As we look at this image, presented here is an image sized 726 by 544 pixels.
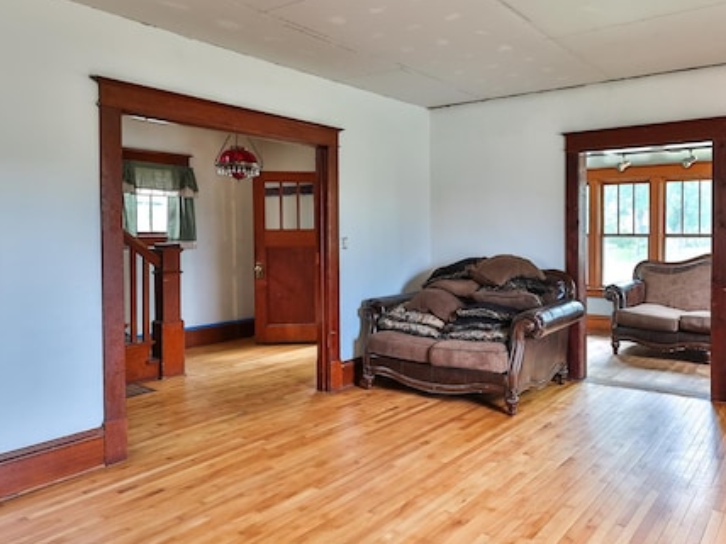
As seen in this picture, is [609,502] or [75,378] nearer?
[609,502]

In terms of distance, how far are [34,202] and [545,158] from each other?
4.02 meters

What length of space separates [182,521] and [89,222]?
172 cm

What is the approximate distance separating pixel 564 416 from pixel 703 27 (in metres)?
2.70

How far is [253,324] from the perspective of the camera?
8.24m

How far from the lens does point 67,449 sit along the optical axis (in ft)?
11.1

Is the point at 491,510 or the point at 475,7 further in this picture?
the point at 475,7

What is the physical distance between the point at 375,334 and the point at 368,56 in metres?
2.21

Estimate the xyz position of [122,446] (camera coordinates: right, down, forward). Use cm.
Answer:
(-140, 103, 365)

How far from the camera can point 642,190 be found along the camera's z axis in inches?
329

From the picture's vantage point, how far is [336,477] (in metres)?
3.30

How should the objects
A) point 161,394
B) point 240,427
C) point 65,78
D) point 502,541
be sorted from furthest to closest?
point 161,394
point 240,427
point 65,78
point 502,541

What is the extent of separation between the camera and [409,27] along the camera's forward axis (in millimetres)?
3817

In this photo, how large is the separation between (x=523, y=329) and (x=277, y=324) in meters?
3.95

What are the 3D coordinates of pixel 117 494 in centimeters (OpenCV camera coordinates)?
(-125, 114, 316)

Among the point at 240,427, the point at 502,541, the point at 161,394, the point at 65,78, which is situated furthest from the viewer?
the point at 161,394

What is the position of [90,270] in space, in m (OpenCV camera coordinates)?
(-1.51, 0.00, 3.53)

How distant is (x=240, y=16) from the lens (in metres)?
3.65

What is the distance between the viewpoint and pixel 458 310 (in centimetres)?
497

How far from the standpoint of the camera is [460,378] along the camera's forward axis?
4.66 metres

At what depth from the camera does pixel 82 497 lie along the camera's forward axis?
10.3 feet

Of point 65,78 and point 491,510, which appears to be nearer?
point 491,510

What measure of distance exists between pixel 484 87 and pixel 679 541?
3.95 metres
